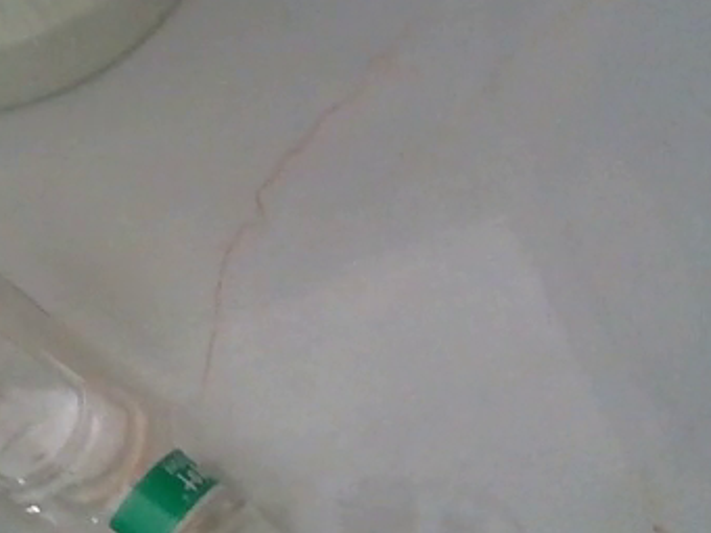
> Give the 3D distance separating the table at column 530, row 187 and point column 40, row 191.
Approximately 7.9 in.
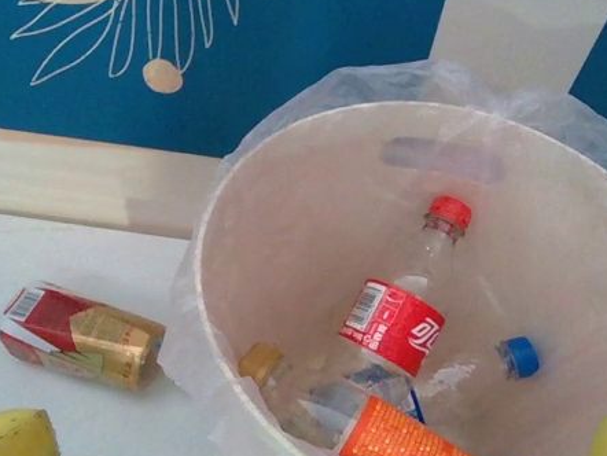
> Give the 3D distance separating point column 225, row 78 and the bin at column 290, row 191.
Approximately 7.1 in.
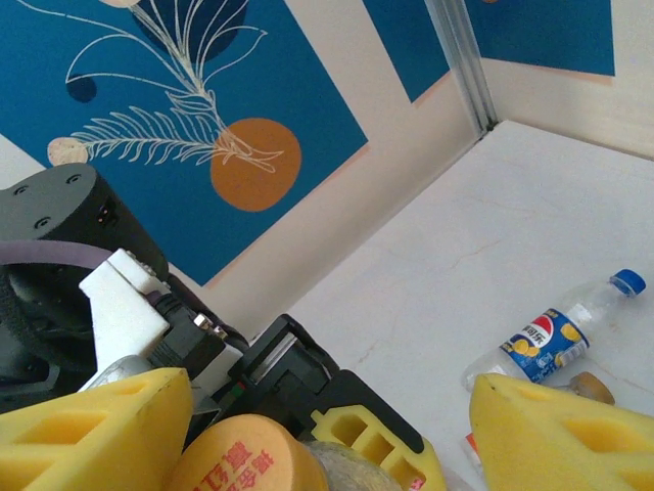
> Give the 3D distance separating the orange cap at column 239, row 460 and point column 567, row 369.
Approximately 19.9 in.
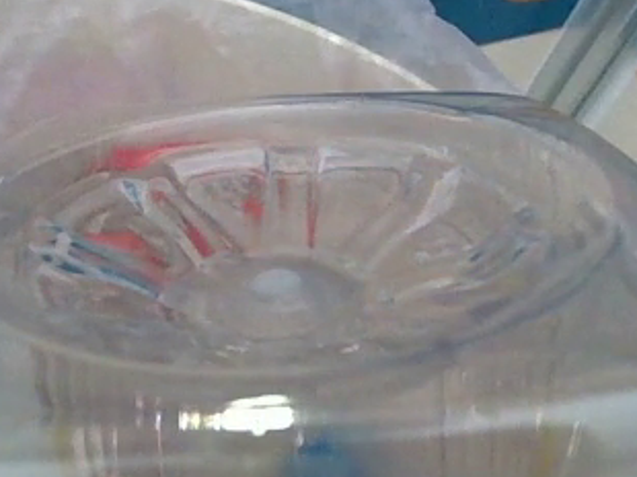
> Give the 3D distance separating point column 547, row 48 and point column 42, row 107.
Approximately 16.1 in.
